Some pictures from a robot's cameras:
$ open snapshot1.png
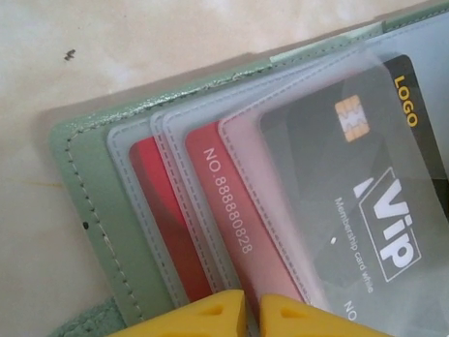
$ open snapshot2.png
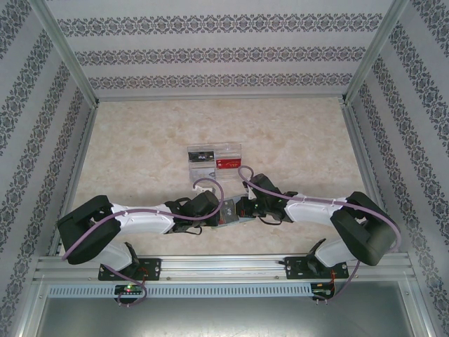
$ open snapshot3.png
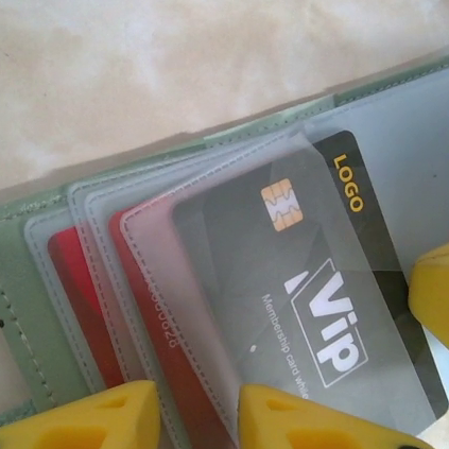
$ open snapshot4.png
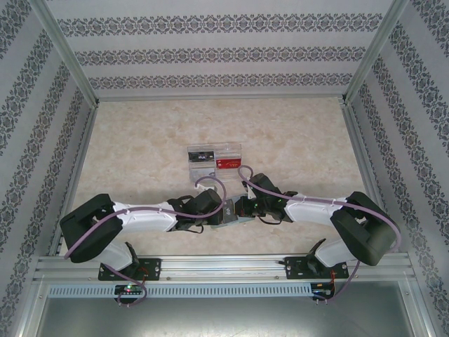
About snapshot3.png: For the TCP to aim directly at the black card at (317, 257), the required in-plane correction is 3.1cm to the right and 2.3cm up.
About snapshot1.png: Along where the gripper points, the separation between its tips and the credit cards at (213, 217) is 0.7cm.
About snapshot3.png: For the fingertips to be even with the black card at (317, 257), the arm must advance 2.8cm.
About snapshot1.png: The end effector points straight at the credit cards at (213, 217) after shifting 0.9cm to the left and 2.2cm up.
